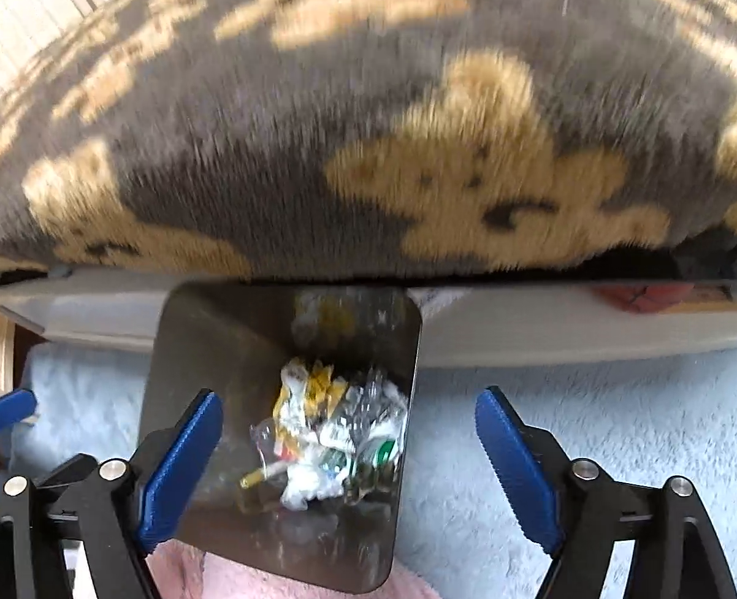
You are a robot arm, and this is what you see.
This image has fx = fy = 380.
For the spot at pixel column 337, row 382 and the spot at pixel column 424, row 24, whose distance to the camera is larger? the spot at pixel column 337, row 382
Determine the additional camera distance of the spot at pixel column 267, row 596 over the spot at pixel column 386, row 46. 12.8 centimetres
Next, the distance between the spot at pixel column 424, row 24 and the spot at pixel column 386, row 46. 1.9 centimetres
